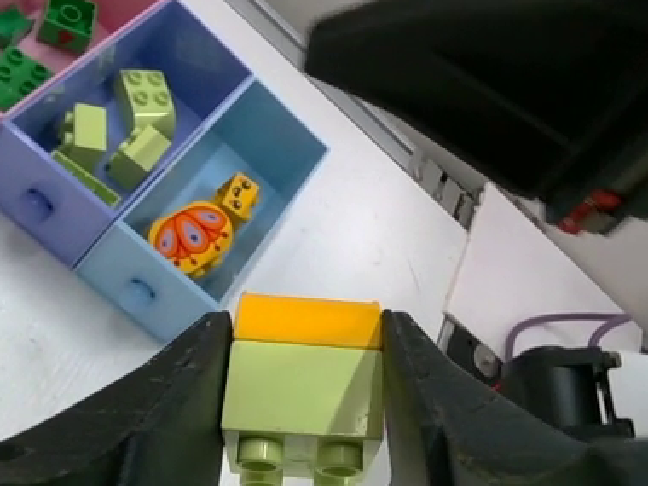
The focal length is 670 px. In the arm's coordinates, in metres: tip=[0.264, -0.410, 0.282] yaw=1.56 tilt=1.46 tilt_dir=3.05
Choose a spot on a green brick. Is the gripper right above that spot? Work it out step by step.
Green brick: pixel (69, 26)
Where the gripper would land: (302, 326)
Gap right in the image ~ -0.042 m
Gap up in the image ~ 0.298 m
Image right, in the arm's axes = (cos(yaw), sin(yaw)) = (cos(1.56), sin(1.56)) = (0.011, 1.000)
Image up, in the arm's axes = (-sin(yaw), cos(yaw)) = (-1.000, 0.011)
Move = gap right * image right + gap up * image up = -0.042 * (0.011, 1.000) + 0.298 * (-1.000, 0.011) = (-0.298, -0.039) m
Goal = tip + move = (0.264, -0.410) + (-0.298, -0.039) = (-0.034, -0.449) m
Length of the move = sqrt((-0.298)**2 + (-0.039)**2) = 0.301 m
Lined up (within 0.02 m)? 0.301 >= 0.02, so no
